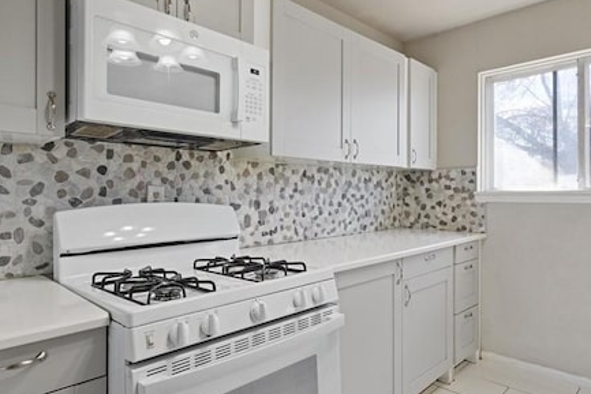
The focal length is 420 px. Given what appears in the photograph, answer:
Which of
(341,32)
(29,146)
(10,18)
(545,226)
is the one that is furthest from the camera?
(545,226)

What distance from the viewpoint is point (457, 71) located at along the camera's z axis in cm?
319

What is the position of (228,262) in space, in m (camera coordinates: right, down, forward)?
(-0.28, 0.27, 1.71)

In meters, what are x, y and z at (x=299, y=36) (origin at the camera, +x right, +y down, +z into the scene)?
(0.02, -0.81, 2.09)

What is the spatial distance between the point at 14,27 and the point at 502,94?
9.91 feet

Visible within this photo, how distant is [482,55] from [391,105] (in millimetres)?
883

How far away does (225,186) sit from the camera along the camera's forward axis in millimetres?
2152

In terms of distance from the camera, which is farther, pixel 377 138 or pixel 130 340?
pixel 377 138

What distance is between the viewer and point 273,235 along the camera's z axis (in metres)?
2.40

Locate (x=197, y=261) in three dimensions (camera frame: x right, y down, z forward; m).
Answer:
(-0.41, 0.27, 1.73)

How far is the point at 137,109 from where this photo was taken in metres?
1.39

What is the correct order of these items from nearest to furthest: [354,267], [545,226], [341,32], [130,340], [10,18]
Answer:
[130,340] < [10,18] < [354,267] < [341,32] < [545,226]

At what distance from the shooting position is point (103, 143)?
5.58 feet

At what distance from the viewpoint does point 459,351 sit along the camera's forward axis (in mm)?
2756

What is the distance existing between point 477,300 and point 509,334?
0.95 ft

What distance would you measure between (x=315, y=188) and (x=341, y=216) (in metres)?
0.33

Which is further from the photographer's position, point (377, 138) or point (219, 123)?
point (377, 138)

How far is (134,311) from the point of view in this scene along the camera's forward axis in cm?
106

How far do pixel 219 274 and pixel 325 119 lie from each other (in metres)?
1.08

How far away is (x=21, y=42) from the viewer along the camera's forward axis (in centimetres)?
125

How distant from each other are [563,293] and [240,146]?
2.27 metres

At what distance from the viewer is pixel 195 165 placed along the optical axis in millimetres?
2019

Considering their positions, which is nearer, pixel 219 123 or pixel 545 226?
pixel 219 123
